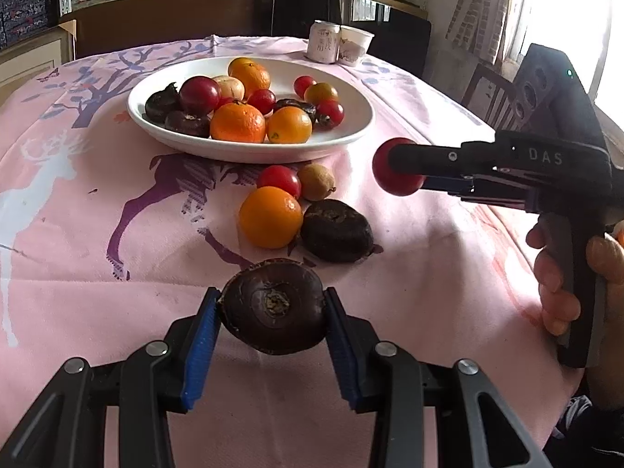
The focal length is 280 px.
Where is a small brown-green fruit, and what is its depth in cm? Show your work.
Location: (316, 183)
Endpoints: (301, 185), (334, 177)
Apparent span = √((334 − 301)² + (185 − 177)²) = 34 px
Physical span ≈ 2.5 cm
Distance from the camera = focal length × physical span ÷ apparent span = 280 × 2.5 ÷ 34 = 20.6 cm
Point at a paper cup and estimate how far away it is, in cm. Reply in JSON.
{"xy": [355, 45], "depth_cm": 48.7}
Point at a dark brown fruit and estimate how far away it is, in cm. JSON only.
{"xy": [272, 313], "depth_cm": 10.2}
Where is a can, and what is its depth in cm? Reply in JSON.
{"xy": [323, 43], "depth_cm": 48.5}
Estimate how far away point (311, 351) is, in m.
0.129
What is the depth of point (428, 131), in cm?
33.0
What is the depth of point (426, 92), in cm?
44.6
